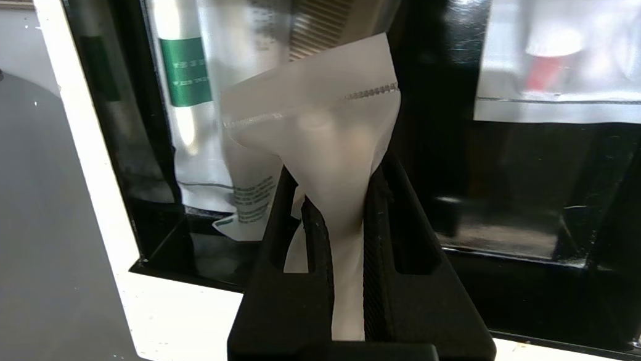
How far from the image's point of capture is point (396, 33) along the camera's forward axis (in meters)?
0.146

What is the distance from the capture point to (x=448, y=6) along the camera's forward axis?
0.137 meters

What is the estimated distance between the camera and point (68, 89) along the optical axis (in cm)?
20.5

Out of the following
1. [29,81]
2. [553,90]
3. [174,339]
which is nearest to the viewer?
[553,90]

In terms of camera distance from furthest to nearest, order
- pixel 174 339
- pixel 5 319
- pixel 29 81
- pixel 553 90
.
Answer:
1. pixel 5 319
2. pixel 29 81
3. pixel 174 339
4. pixel 553 90

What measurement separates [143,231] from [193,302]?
4.10 inches

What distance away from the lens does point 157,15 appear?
146 mm

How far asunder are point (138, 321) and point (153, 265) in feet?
0.465

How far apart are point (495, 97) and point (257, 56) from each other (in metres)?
0.087

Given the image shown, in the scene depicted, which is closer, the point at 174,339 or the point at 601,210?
the point at 601,210

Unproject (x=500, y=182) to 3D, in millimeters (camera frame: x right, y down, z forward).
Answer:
(74, 1, 169)

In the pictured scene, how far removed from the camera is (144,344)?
30.8 centimetres

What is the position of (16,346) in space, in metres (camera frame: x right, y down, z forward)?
(-0.877, 0.479, 1.134)

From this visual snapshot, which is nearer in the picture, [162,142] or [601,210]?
[601,210]

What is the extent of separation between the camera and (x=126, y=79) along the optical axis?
16.3 cm

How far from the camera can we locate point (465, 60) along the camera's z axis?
0.476ft

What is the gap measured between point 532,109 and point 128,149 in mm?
159

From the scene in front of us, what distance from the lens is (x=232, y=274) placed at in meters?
0.181

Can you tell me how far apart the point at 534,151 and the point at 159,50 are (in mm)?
152

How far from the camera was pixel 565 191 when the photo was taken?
0.540ft

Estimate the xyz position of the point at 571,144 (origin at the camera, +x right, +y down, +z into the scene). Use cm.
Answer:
(9.5, -1.4, 15.4)

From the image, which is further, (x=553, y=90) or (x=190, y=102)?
(x=190, y=102)

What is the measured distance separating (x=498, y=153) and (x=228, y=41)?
0.367 ft
